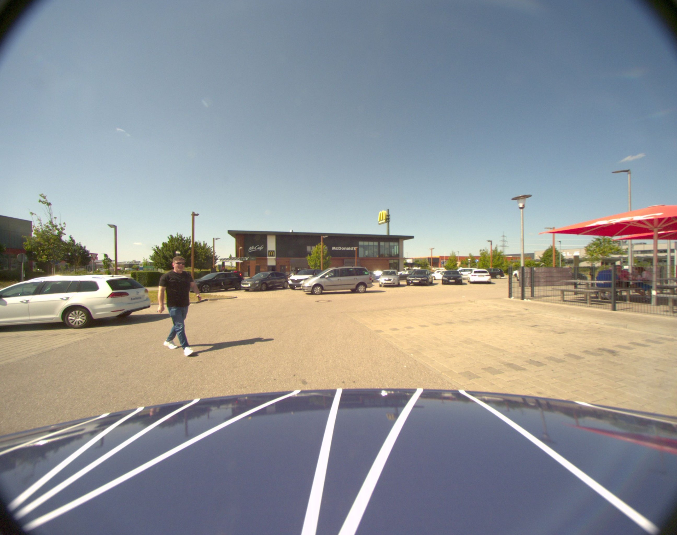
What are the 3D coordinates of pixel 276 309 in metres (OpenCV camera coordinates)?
(-2.61, 1.62, 9.84)

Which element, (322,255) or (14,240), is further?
(14,240)

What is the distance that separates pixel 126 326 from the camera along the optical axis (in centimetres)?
743

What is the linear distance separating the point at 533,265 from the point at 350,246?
36163 millimetres

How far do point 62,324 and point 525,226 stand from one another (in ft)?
50.8

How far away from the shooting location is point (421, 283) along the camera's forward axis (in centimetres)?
2078

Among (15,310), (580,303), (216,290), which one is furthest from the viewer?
(216,290)

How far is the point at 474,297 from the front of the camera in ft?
40.9

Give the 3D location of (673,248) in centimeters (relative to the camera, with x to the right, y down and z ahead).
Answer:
(1714, -112, 1221)

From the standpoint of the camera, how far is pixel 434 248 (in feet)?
163

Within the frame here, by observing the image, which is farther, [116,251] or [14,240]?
[14,240]

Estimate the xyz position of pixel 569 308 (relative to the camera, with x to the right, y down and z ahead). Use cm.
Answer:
(741, 124, 767)

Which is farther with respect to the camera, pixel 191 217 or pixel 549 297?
pixel 191 217

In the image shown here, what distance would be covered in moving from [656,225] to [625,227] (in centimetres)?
71

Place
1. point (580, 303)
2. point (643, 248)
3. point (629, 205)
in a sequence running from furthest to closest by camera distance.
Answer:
point (643, 248) → point (629, 205) → point (580, 303)

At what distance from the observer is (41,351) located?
17.3ft

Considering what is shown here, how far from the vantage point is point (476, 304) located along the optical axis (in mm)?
8886

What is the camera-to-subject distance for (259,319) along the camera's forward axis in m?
7.86

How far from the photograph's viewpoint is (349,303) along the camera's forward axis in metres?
11.1

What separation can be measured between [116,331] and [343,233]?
4679cm

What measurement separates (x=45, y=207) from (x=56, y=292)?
1220 centimetres

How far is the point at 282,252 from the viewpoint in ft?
166

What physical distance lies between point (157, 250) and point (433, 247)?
4724cm
